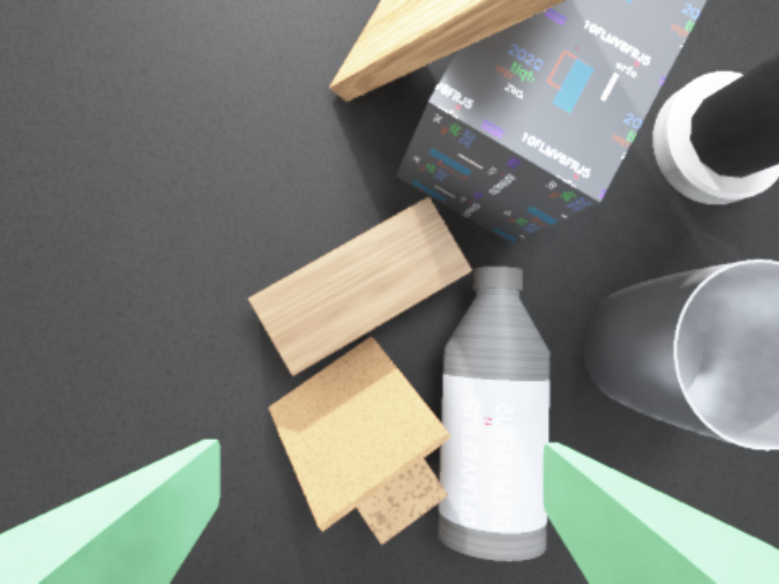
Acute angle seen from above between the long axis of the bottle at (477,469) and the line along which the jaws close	88 degrees
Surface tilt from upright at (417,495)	90 degrees
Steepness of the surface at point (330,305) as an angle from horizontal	0 degrees
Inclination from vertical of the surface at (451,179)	0 degrees
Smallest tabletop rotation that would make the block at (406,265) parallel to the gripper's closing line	31 degrees
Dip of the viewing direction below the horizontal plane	83 degrees
